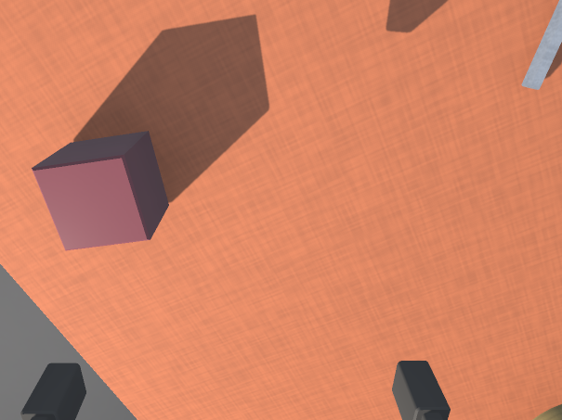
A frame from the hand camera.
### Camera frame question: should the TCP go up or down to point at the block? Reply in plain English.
Looks like up.

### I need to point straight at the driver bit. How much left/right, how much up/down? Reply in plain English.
10.1 cm right and 8.1 cm up should do it.

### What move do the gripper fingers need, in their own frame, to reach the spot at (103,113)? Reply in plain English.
To get to the spot at (103,113): 5.1 cm left, 5.8 cm up and 7.3 cm forward.

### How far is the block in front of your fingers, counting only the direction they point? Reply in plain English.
Something like 4.1 cm.

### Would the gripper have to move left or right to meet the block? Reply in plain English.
My answer: left.

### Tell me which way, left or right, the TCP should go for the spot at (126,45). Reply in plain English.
From what I can see, left.

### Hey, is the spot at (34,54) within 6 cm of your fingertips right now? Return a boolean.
False

